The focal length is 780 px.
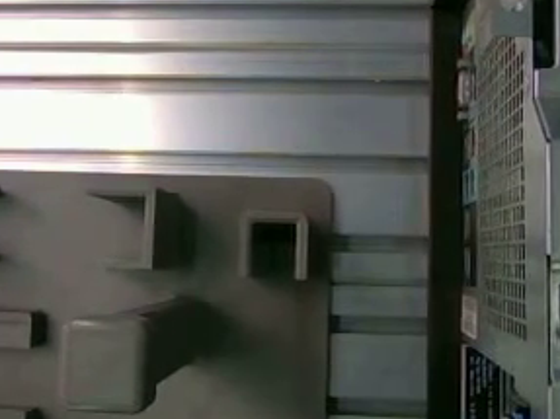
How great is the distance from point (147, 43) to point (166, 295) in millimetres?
129

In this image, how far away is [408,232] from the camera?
38.0 cm

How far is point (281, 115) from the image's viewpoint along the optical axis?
0.389m

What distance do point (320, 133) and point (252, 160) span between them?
0.121 feet

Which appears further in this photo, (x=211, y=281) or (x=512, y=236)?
(x=211, y=281)

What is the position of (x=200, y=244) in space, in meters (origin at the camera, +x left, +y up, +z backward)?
(0.039, -0.017, -0.383)

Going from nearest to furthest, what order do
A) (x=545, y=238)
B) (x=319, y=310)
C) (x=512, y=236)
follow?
1. (x=545, y=238)
2. (x=512, y=236)
3. (x=319, y=310)

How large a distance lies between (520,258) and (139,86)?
226mm

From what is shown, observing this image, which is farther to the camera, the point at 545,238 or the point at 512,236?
the point at 512,236

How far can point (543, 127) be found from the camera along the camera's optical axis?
21.9 cm

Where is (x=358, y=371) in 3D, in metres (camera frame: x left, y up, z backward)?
(-0.038, -0.078, -0.377)

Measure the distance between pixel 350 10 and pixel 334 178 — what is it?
8.6 cm

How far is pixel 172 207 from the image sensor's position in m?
0.370

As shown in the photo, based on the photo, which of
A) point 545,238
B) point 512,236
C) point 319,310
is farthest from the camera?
point 319,310

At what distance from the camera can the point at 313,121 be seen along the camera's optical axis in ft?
1.270

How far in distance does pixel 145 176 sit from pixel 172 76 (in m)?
0.053

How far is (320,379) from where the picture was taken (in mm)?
375

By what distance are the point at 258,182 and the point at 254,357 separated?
0.085m

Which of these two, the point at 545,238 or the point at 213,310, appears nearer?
the point at 545,238

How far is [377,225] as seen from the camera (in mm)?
381

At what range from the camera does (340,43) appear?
38.7cm

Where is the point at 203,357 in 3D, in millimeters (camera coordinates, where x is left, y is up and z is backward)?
(37, -72, -379)

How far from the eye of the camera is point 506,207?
26.3 cm
